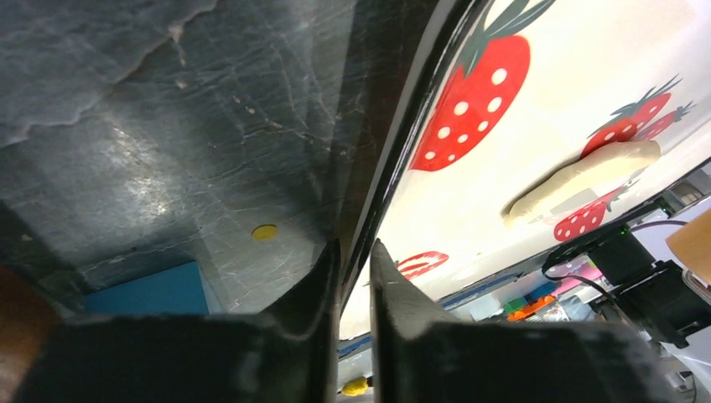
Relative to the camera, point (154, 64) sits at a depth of 6 centimetres.
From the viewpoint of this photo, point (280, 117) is 8 centimetres away.
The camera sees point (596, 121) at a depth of 16 centimetres.
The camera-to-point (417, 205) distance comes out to 15 centimetres.
